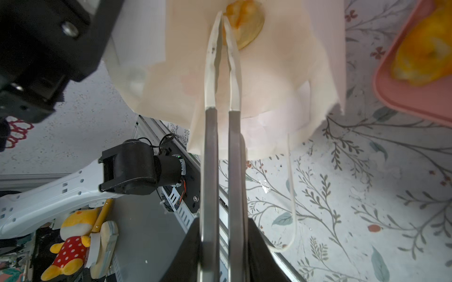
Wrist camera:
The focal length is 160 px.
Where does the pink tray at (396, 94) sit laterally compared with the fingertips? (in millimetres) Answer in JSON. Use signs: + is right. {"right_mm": 186}
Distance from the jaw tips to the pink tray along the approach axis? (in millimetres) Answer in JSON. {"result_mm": 106}
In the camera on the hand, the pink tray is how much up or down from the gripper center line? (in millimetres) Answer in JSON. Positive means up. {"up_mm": 50}
